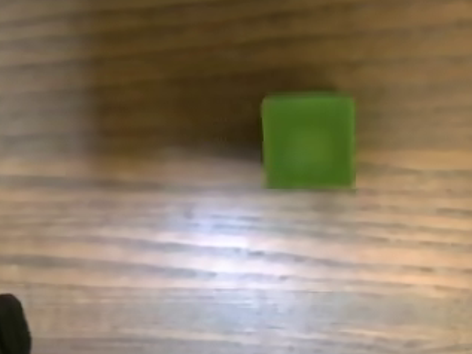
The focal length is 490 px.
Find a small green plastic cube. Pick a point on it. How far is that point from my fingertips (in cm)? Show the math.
Where the fingertips would meet: at (259, 325), depth ≈ 9.9 cm
Small green plastic cube: at (308, 121), depth ≈ 14.0 cm
Forward = object depth − fingertip depth = 14.0 − 9.9 = 4.1 cm
Right of the fingertips ≈ 1.4 cm
Down from the fingertips ≈ -4.6 cm
Distance = √(forward² + right² + down²) = √(4.1² + 1.4² + (-4.6)²) = 6.3 cm
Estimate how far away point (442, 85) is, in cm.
16.3
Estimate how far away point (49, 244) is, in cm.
17.9
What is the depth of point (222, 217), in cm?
17.4
